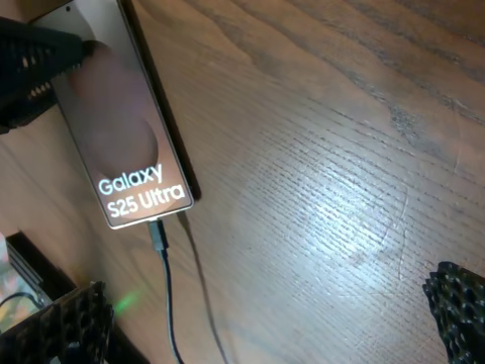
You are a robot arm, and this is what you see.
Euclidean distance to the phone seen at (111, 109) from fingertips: 200 millimeters.
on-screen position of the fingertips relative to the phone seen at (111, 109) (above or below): Below.
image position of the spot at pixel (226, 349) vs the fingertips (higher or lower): Lower.
